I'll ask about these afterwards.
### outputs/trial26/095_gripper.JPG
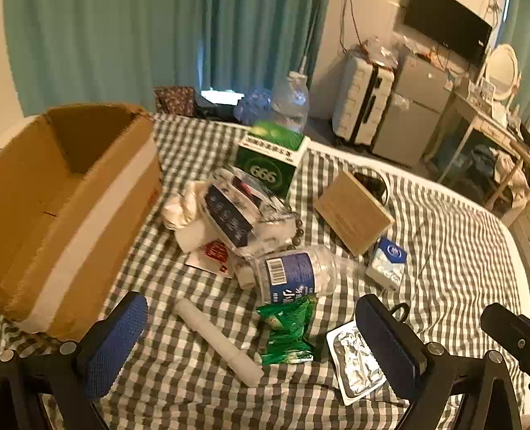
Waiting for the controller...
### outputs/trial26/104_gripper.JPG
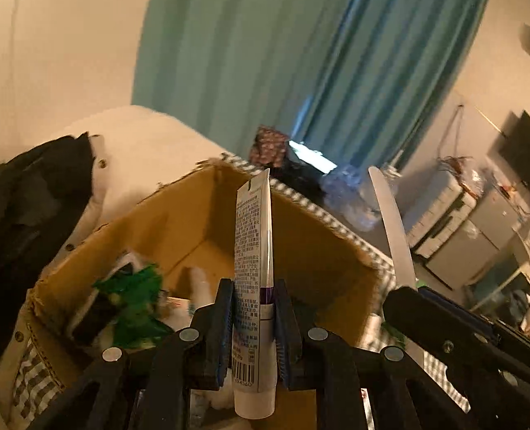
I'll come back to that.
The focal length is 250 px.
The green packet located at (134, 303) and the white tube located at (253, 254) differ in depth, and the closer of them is the white tube.
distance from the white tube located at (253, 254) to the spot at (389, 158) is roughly 197.4 cm
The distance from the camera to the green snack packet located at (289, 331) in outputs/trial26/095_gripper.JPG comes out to 23.0 cm.
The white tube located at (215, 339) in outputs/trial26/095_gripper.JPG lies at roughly 22.0 cm from the camera.
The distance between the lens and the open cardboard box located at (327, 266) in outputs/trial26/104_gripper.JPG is 27.7 cm.
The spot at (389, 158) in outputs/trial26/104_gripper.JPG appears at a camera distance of 176.3 cm.
